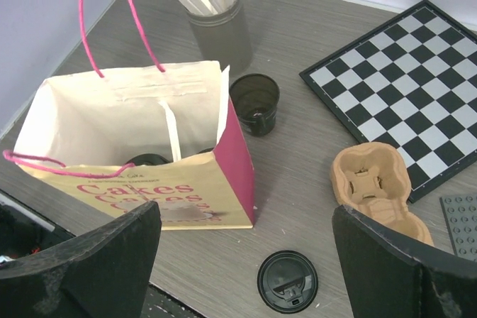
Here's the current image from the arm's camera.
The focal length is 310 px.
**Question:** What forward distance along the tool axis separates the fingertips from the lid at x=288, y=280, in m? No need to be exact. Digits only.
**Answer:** 0.10

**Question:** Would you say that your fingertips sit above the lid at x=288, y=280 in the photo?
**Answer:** yes

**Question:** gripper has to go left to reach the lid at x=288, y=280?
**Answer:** no

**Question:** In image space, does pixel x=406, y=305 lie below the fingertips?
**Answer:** yes

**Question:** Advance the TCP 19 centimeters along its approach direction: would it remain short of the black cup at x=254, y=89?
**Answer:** yes

